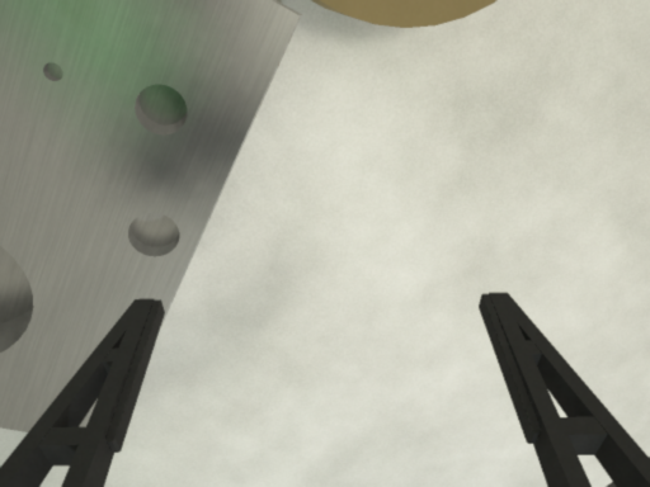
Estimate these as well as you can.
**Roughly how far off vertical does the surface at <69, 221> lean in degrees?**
Around 90 degrees

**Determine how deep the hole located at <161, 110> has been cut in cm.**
Around 1 centimeter

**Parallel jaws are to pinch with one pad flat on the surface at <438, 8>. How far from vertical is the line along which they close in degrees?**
Around 0 degrees

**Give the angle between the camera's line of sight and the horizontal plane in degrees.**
Around 59 degrees

